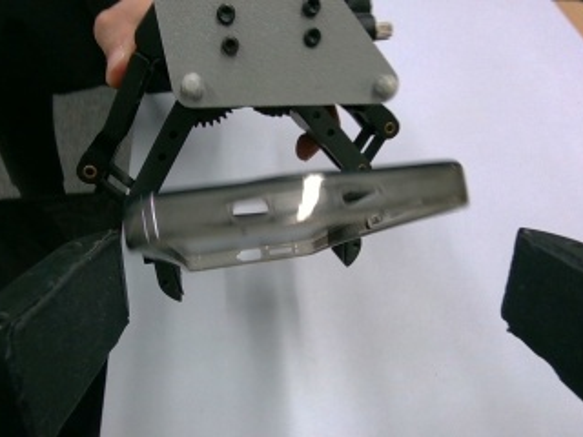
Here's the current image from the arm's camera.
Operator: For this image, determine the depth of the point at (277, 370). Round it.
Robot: The depth is 0.23 m.
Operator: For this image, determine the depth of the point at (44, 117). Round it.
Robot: The depth is 0.43 m.
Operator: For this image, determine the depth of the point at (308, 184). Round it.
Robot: The depth is 0.09 m.
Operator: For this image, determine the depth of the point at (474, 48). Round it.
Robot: The depth is 0.44 m.
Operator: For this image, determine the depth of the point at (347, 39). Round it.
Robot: The depth is 0.11 m.
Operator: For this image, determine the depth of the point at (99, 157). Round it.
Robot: The depth is 0.15 m.
